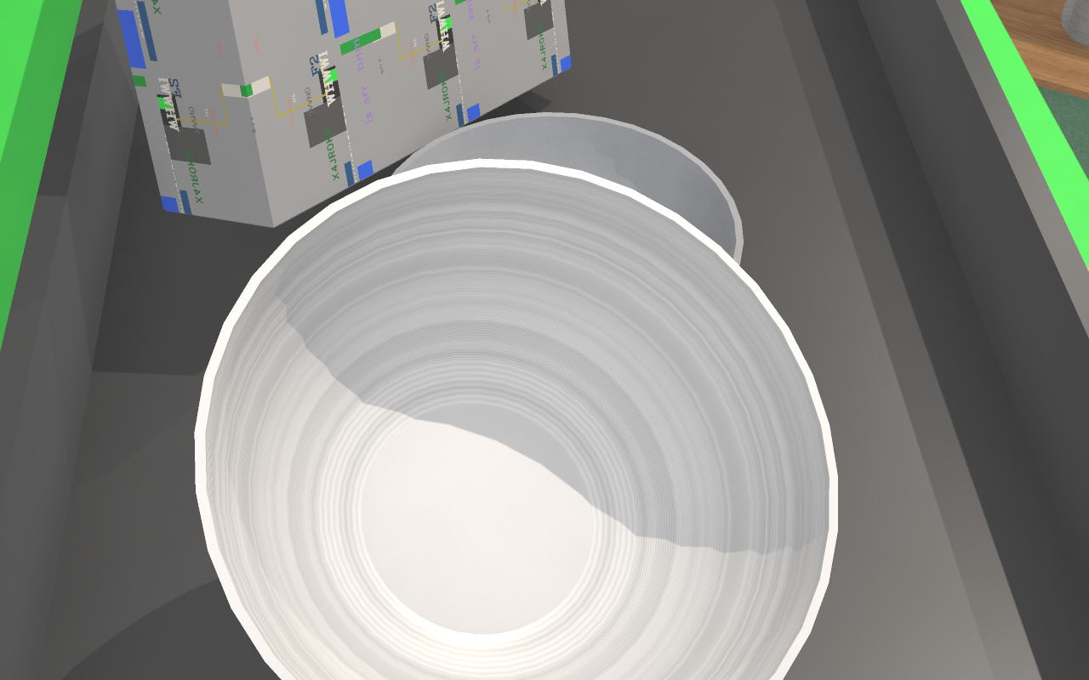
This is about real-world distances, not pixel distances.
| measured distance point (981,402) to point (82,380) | 36.4 cm |
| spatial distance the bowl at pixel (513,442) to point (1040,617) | 20.3 cm |
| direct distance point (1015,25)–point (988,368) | 185.5 cm |
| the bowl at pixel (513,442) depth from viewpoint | 54.6 cm |
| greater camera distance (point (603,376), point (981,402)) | point (981,402) |
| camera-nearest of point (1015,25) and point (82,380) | point (82,380) |
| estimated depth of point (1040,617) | 56.7 cm |
